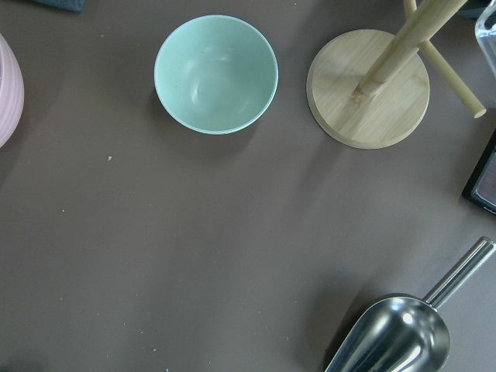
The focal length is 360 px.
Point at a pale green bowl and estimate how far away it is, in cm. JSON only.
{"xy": [215, 74], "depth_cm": 43.9}
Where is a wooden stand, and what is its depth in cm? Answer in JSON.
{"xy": [367, 85], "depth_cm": 41.3}
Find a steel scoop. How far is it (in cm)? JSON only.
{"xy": [394, 337], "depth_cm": 39.9}
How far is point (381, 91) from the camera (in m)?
0.44
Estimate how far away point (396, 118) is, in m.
0.43
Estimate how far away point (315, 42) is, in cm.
45.5
